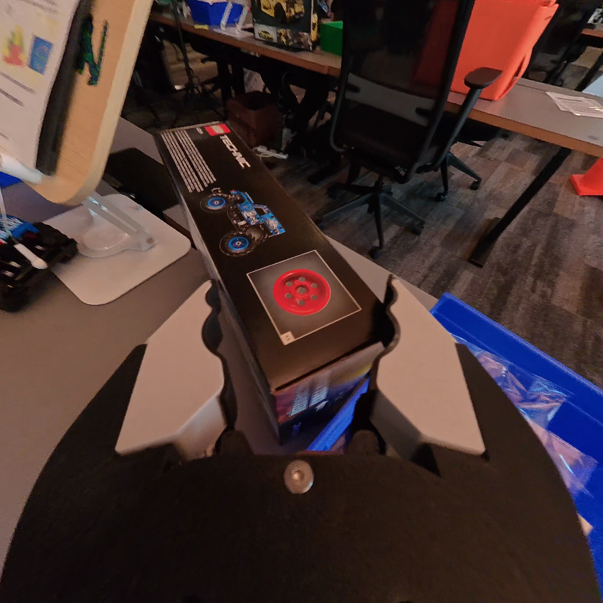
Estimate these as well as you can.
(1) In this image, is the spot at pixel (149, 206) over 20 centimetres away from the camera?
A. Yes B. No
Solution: A
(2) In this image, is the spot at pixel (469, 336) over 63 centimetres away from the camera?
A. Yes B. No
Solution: B
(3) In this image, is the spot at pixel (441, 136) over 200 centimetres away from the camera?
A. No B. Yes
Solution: A
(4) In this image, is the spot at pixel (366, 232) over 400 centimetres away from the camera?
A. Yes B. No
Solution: B
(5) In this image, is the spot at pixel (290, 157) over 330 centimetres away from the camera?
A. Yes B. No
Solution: B
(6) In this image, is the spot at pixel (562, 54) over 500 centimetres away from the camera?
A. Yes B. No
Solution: B
